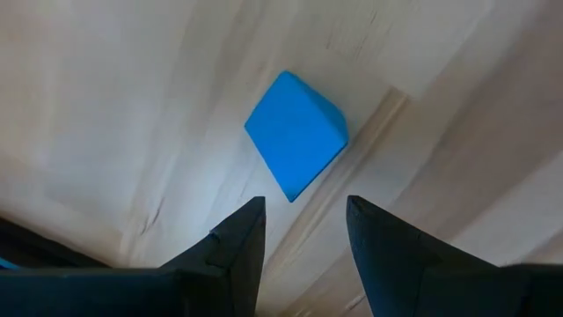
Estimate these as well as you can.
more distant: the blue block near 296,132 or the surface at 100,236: The surface at 100,236.
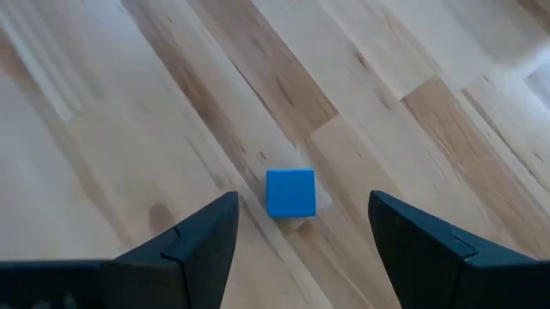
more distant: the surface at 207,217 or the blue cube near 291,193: The blue cube near 291,193.
